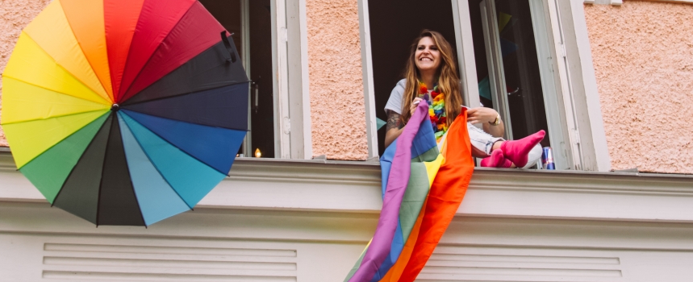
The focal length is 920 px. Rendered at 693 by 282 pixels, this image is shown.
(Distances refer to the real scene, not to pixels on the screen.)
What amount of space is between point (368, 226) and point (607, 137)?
1.41 meters

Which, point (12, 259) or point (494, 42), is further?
point (494, 42)

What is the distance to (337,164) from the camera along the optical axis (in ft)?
13.4

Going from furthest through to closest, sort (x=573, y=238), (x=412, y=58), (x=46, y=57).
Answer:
(x=412, y=58), (x=573, y=238), (x=46, y=57)

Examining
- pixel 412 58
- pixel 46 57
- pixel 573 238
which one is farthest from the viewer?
pixel 412 58

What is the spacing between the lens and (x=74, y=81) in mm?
3382

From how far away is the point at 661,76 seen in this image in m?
4.87

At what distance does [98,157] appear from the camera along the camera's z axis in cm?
344

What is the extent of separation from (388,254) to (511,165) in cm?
99

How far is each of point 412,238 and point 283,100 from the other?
1094mm

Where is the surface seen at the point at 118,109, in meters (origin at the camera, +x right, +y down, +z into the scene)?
(-0.84, -0.11, 3.39)

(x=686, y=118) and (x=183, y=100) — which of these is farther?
(x=686, y=118)

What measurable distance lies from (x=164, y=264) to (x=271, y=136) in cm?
124

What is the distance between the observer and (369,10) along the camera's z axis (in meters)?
7.94

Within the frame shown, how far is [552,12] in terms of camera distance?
509 centimetres

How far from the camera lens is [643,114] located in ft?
15.6

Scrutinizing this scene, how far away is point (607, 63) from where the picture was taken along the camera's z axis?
4.84m

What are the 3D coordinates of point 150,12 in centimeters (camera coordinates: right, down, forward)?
(-75, -49, 350)

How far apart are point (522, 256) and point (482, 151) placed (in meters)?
0.59

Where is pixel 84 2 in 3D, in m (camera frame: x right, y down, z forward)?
(-1.00, -0.53, 3.49)

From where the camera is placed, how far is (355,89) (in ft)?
14.9

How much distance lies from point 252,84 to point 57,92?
1913mm

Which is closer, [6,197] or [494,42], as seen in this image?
[6,197]
